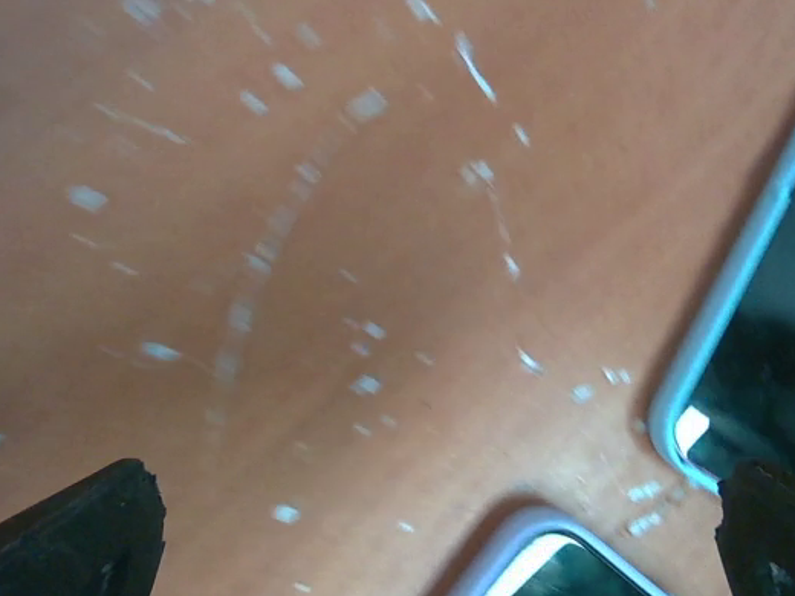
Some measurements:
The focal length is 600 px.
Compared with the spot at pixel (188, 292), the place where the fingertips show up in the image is lower.
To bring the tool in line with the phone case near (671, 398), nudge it right.
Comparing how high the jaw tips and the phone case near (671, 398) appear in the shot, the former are lower.
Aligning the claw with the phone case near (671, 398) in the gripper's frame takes 68mm right and 33mm down.
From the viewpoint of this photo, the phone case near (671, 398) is 174mm away.
